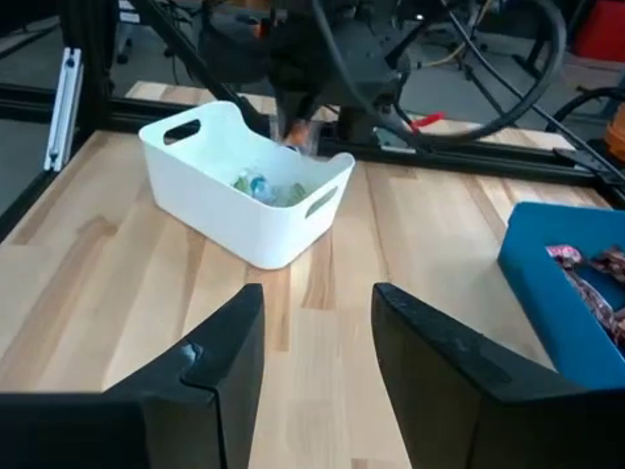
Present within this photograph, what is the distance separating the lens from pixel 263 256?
1.308ft

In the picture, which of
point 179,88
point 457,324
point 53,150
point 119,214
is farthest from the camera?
point 179,88

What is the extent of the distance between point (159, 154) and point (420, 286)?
28.3 cm

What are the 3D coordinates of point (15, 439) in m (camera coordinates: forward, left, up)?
(0.034, 0.025, -0.017)

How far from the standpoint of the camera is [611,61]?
4352mm

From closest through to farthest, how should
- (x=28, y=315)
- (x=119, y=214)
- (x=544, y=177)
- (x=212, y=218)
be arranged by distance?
(x=28, y=315) → (x=212, y=218) → (x=119, y=214) → (x=544, y=177)

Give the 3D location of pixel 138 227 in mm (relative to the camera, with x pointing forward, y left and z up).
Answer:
(429, 178, 7)

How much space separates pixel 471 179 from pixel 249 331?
590 millimetres

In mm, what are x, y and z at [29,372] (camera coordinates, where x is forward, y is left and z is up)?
(293, 202, -98)

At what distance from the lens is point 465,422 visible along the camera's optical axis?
6.9cm

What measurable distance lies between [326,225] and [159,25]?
1.007ft

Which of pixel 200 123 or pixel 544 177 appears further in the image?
pixel 544 177

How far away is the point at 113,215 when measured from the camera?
0.437 meters

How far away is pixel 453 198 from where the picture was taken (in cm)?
56.6

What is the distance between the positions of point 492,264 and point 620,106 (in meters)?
2.942

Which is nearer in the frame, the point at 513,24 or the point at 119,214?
the point at 119,214

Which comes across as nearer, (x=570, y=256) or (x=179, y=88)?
(x=570, y=256)

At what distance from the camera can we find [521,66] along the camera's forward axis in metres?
3.929

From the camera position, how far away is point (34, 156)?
487mm

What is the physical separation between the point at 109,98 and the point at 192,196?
0.859 feet

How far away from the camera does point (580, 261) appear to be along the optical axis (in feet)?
1.525

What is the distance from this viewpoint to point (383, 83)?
32.7 centimetres

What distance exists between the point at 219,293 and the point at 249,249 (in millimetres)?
50
